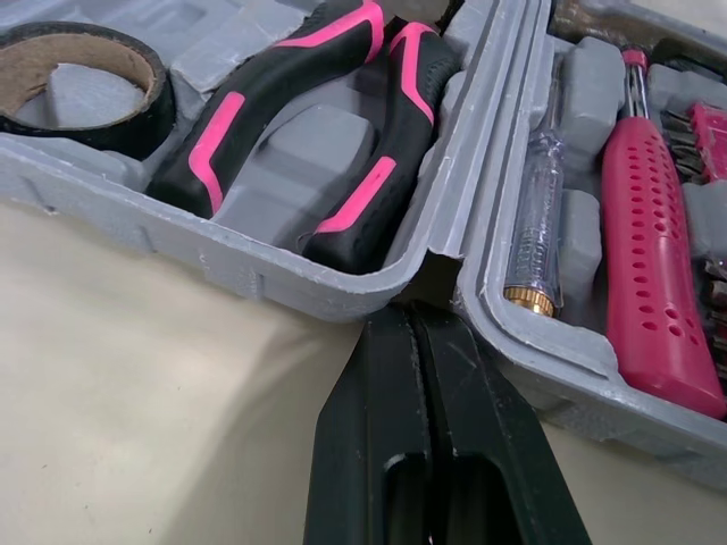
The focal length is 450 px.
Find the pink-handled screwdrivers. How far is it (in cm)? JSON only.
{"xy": [659, 261], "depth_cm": 10.1}
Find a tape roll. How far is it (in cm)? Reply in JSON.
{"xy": [160, 108], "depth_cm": 10.3}
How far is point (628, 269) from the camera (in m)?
0.102
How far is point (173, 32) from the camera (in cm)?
12.9
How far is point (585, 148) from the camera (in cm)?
13.3
